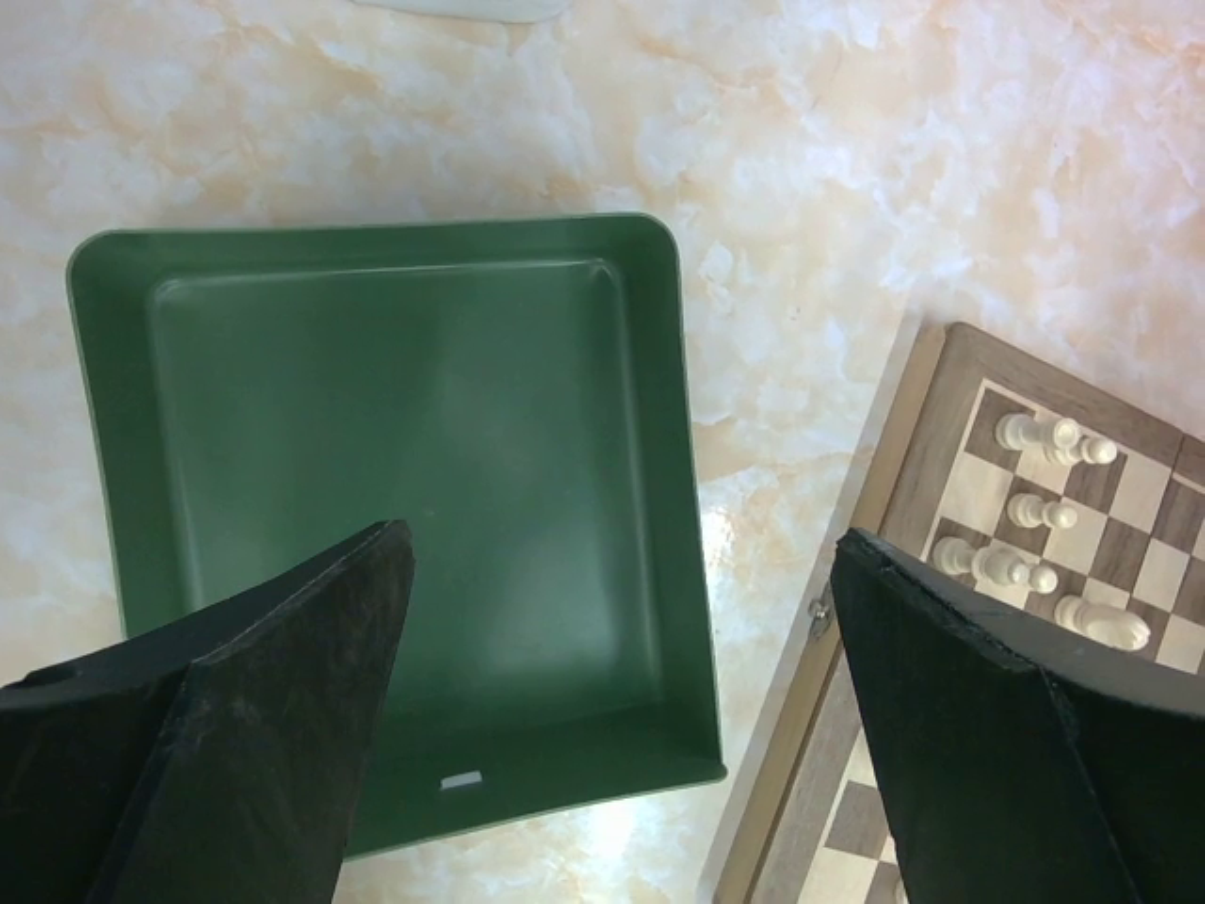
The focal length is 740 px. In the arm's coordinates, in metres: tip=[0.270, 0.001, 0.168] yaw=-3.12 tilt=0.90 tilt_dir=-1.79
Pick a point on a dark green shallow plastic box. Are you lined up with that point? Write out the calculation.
Dark green shallow plastic box: at (471, 381)
Spot straight below the gripper: (511, 499)
Error right in the image: about -0.016 m
Error up in the image: about 0.047 m
Image right, in the arm's axes = (cos(yaw), sin(yaw)) = (cos(-3.12), sin(-3.12)) = (-1.000, -0.022)
Image up, in the arm's axes = (-sin(yaw), cos(yaw)) = (0.022, -1.000)
Move = error right * image right + error up * image up = -0.016 * (-1.000, -0.022) + 0.047 * (0.022, -1.000) = (0.017, -0.047) m
New position = tip + move = (0.270, 0.001) + (0.017, -0.047) = (0.287, -0.046) m
Length of the move = sqrt(0.017^2 + (-0.047)^2) = 0.050 m
Lined up (within 0.02 m)? 0.050 >= 0.02, so no
